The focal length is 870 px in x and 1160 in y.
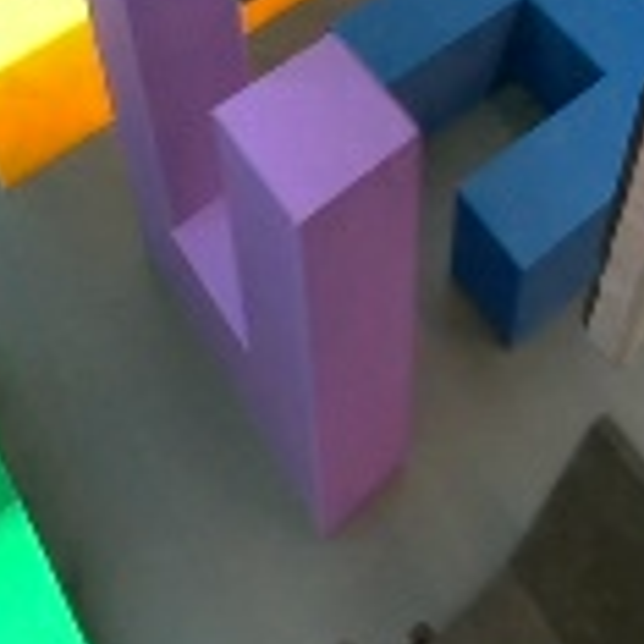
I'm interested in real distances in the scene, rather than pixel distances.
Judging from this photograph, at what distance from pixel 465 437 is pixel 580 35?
0.372 ft

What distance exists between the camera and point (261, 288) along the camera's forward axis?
196 millimetres

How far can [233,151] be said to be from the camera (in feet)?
0.573

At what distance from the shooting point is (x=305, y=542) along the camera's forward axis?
0.241m

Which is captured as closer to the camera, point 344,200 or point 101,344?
point 344,200

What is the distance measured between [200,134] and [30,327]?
3.27 inches

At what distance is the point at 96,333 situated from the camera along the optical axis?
0.907 ft

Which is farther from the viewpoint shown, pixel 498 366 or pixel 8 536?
pixel 498 366

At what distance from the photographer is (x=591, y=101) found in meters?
0.271

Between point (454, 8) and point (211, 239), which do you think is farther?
point (454, 8)

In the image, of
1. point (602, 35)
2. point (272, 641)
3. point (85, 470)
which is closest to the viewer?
point (272, 641)

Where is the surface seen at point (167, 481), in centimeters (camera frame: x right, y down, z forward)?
(-4.4, 3.4, 25.1)

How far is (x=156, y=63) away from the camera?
8.41 inches

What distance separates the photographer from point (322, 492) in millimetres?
226

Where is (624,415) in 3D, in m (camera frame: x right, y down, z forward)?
(0.091, 0.021, 0.253)

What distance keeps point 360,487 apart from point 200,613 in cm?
4.9

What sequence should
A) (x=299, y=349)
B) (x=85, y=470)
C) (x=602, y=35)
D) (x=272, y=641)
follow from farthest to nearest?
(x=602, y=35)
(x=85, y=470)
(x=272, y=641)
(x=299, y=349)

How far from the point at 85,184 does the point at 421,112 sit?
119mm

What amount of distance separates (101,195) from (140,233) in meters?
0.020

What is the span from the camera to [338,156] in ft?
0.550

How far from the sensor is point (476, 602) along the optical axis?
0.731ft

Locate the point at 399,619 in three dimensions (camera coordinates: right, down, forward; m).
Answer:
(0.021, 0.059, 0.229)
